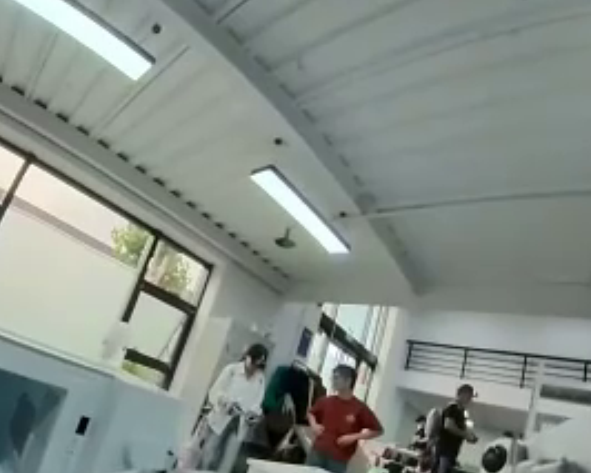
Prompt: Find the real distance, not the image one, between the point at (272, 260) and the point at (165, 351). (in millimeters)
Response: 1786 mm

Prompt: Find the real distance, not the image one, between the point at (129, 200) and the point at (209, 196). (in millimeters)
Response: 824 mm

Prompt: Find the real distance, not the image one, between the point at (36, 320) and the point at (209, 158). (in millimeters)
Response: 2157 mm

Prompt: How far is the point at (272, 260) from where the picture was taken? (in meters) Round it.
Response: 4.39 m

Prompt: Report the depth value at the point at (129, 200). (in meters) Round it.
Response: 3.16 m

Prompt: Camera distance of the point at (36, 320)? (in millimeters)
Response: 2303 mm

